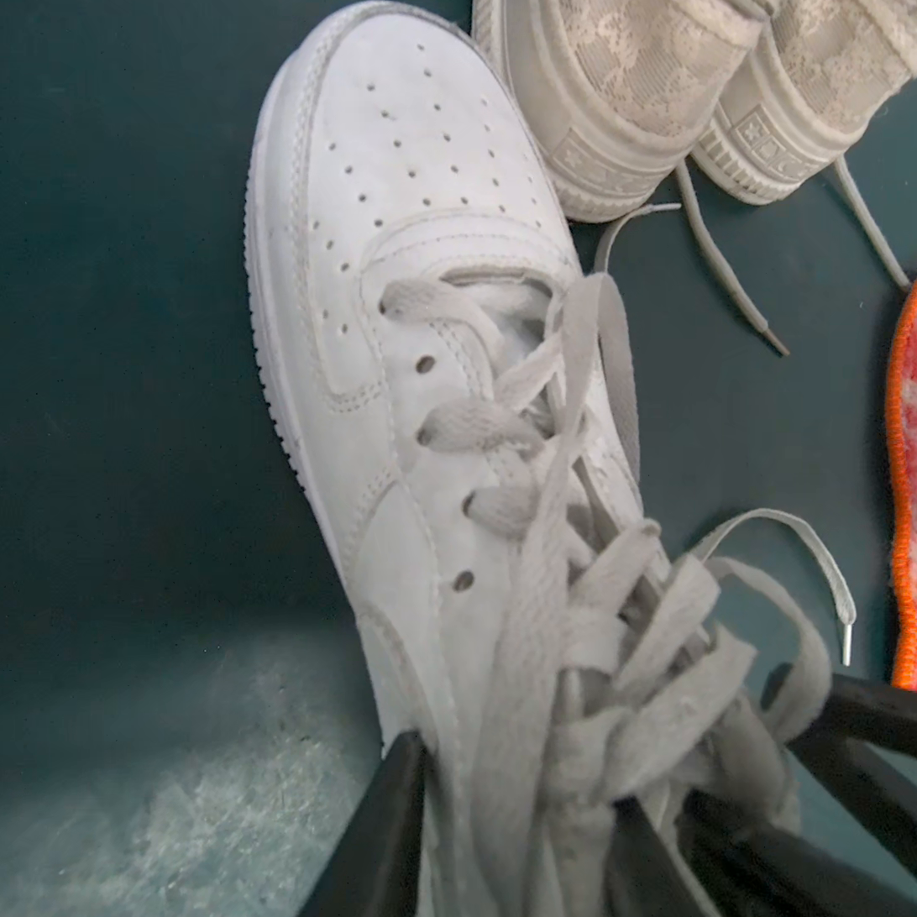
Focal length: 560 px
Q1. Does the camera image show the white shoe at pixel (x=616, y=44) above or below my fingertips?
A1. above

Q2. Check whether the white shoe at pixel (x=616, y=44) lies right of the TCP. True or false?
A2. true

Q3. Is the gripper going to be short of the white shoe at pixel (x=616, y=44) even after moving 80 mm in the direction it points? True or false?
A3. true

